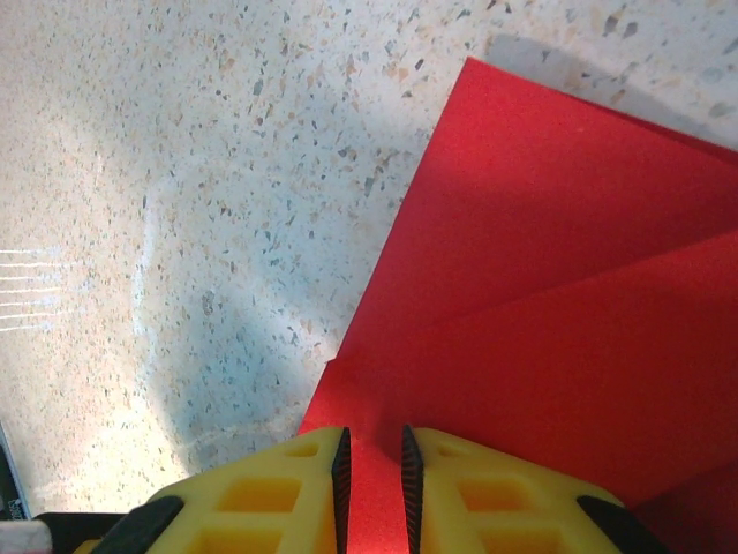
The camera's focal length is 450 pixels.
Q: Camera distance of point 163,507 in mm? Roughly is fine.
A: 61
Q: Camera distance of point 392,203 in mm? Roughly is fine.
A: 99
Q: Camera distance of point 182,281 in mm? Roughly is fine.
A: 166
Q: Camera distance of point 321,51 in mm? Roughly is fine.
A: 113
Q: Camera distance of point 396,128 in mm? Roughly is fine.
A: 98
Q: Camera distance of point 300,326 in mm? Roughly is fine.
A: 122
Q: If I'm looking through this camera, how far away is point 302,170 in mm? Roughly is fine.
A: 119
